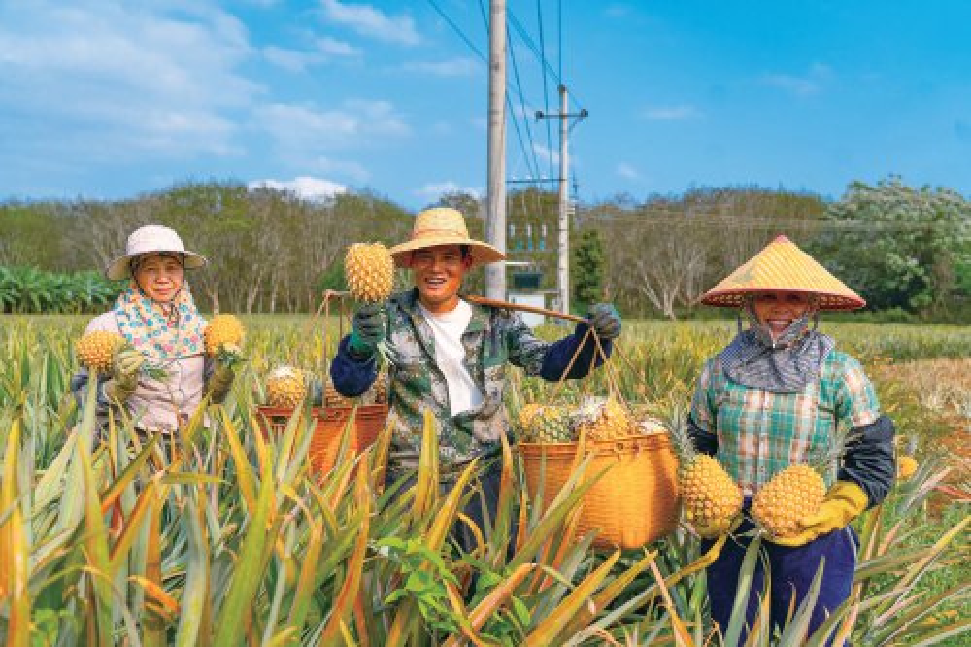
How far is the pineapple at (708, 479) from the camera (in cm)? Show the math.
Edge pixels: (684, 416), (702, 538)
Real size ≈ 32.4 cm
Apparent size = √((702 - 684)² + (538 - 416)²) = 123 px
Focal length ≈ 900 px
Distance from the camera = focal length × real size / apparent size = 900 × 32.4 / 123 = 237.1 cm
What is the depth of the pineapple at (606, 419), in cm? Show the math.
Edge pixels: (574, 425), (637, 425)
Real size ≈ 18.1 cm
Apparent size = 637 - 574 = 63 px
Distance from the camera = focal length × real size / apparent size = 900 × 18.1 / 63 = 258.6 cm
